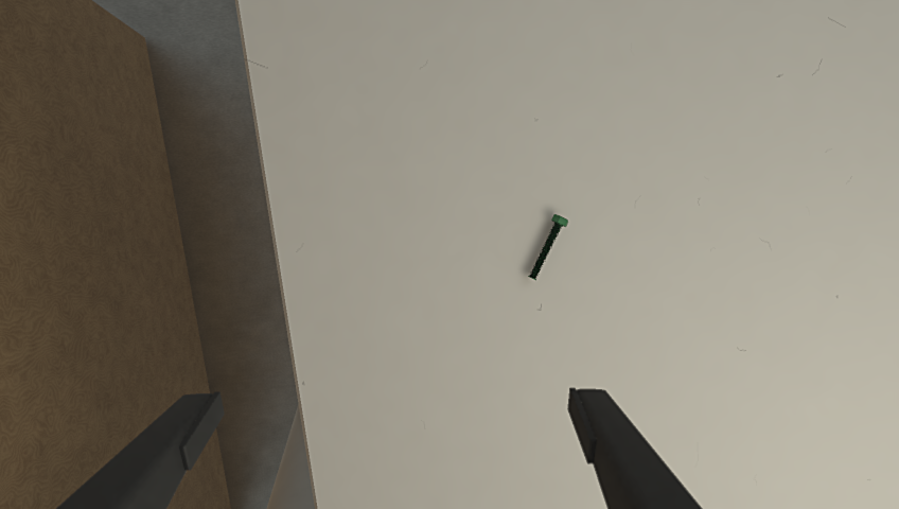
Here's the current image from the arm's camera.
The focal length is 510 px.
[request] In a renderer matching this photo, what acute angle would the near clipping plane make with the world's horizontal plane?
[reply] 12°
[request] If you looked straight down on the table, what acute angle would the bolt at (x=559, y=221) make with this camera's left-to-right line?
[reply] 64°
